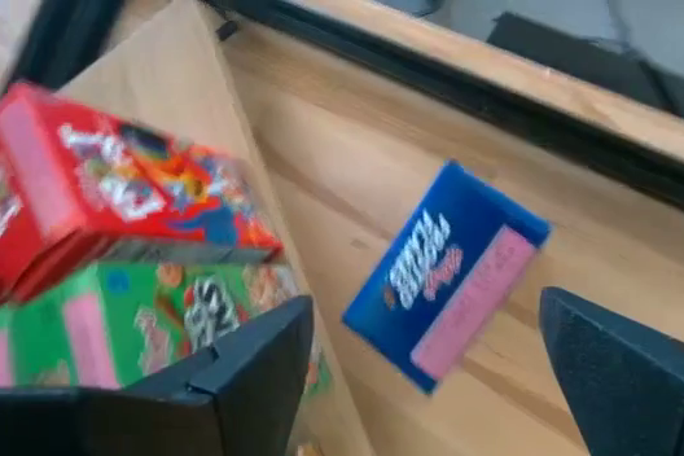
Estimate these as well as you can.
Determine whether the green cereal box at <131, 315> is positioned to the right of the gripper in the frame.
Nope
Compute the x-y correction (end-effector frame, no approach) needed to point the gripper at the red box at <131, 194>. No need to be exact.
To line the gripper up with the red box at <131, 194>, it should move 11 cm left and 1 cm up.
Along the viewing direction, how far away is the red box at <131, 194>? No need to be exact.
The camera sees the red box at <131, 194> at a depth of 17 cm.
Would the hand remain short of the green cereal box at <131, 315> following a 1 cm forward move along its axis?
Yep
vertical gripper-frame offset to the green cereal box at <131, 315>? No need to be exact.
In the tool frame, the up-or-down offset from the tool line to the green cereal box at <131, 315> is 2 cm down.
